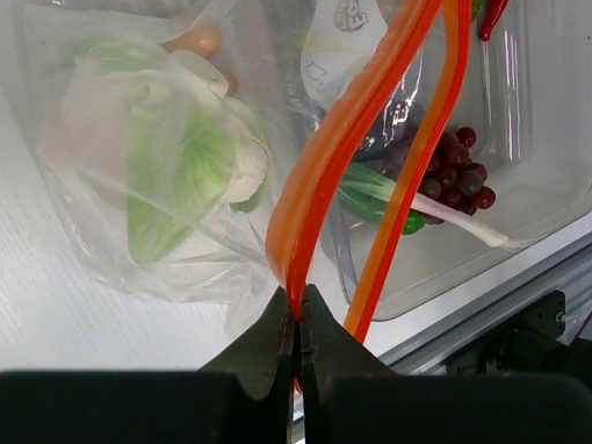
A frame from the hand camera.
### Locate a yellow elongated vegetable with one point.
yellow elongated vegetable not found

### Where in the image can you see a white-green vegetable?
185,150

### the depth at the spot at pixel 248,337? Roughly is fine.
96 mm

